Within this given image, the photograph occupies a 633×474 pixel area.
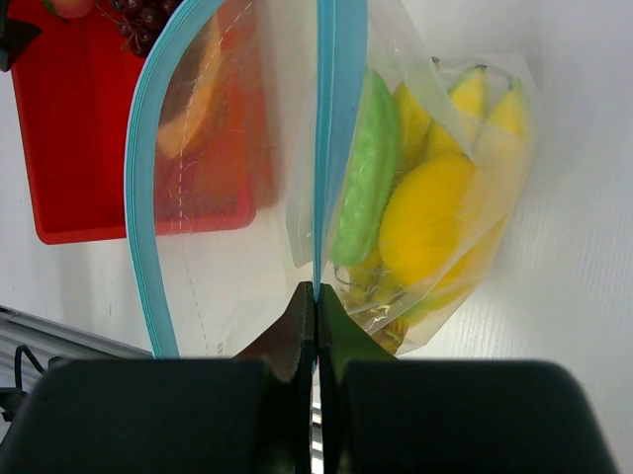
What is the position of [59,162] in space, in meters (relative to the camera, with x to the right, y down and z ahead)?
(-0.307, -0.093, 0.451)

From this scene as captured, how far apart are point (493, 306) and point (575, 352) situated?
70 mm

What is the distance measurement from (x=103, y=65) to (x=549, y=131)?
493 millimetres

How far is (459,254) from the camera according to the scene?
0.866 feet

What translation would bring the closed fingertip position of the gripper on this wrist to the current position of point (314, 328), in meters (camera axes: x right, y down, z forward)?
(0.000, 0.003, -0.048)

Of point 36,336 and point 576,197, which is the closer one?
point 576,197

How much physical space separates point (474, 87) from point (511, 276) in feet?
0.507

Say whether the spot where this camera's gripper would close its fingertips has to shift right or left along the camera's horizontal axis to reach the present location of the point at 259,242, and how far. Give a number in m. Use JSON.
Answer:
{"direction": "left", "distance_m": 0.063}

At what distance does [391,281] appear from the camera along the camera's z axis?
0.857ft

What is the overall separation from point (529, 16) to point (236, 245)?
33.4 cm

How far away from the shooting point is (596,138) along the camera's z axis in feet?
0.944

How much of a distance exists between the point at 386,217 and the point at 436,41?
0.175m

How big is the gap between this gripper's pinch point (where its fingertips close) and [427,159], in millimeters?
151

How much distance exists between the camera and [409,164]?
0.848 ft

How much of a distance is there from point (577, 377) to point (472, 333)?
85mm

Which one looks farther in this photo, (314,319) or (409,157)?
(409,157)

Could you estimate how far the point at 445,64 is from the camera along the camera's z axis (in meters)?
0.310

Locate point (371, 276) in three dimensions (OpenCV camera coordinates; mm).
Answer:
(35, 24, 264)

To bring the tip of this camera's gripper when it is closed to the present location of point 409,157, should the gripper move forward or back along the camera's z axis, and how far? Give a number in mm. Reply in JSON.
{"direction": "forward", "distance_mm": 110}

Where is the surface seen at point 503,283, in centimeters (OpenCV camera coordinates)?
(15.4, 3.6, 32.4)

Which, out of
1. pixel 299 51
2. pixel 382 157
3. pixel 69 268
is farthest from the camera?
pixel 69 268

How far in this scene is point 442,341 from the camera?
0.349 m

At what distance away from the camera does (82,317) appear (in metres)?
0.543

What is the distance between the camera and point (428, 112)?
0.876 feet

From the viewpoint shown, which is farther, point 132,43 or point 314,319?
point 132,43

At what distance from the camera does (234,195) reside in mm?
378

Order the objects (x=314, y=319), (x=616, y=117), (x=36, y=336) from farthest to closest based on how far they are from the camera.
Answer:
(x=36, y=336) → (x=616, y=117) → (x=314, y=319)
